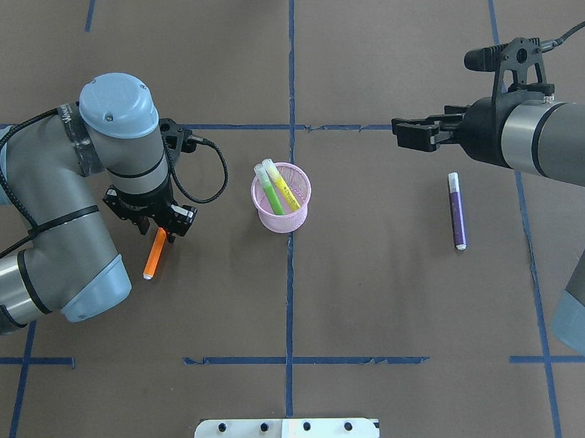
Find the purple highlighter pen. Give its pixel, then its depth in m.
(458, 215), 0.833 m
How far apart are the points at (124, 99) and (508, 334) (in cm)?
65.3
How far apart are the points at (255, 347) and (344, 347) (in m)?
0.137
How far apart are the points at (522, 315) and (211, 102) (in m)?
0.644
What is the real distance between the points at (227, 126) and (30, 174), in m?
0.425
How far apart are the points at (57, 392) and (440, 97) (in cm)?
80.5
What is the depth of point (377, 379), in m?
0.748
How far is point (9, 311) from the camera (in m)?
0.502
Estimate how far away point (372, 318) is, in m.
0.783
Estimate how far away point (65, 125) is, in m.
0.525
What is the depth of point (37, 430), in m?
0.714
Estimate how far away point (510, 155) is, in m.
0.501
